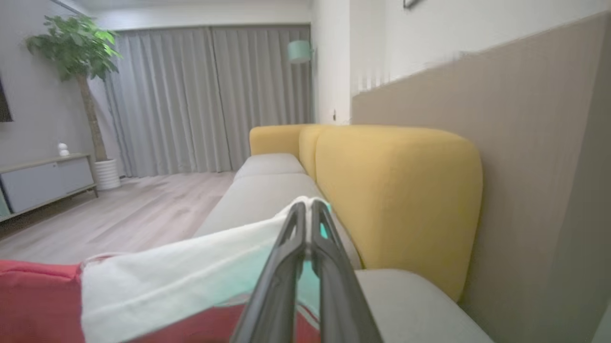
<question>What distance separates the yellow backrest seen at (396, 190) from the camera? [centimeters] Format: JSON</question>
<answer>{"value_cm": 61}</answer>
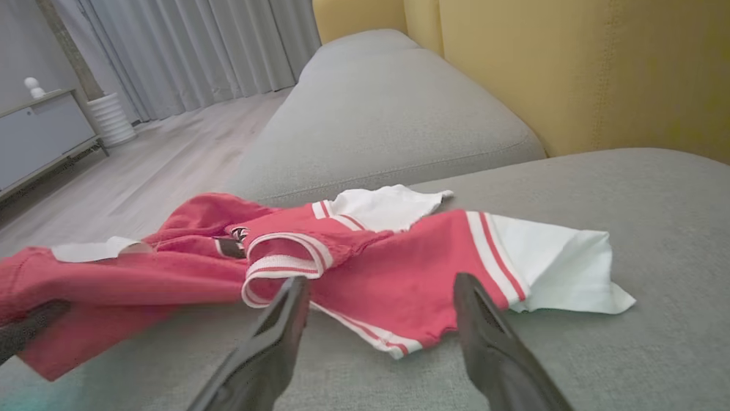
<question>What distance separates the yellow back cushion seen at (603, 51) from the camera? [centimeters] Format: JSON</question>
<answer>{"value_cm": 48}</answer>
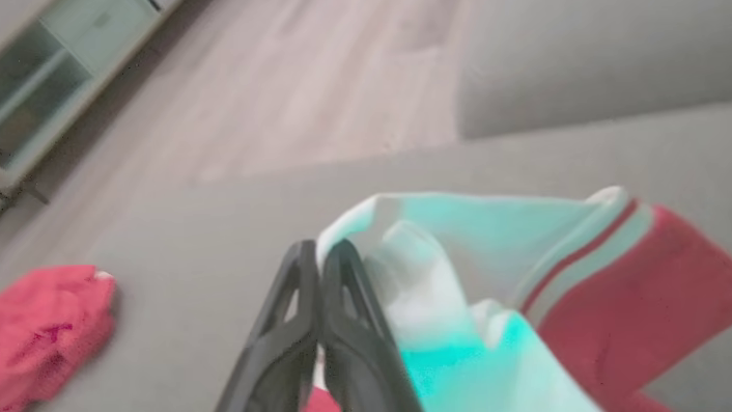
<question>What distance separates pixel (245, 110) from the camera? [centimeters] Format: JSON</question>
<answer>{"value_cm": 154}</answer>
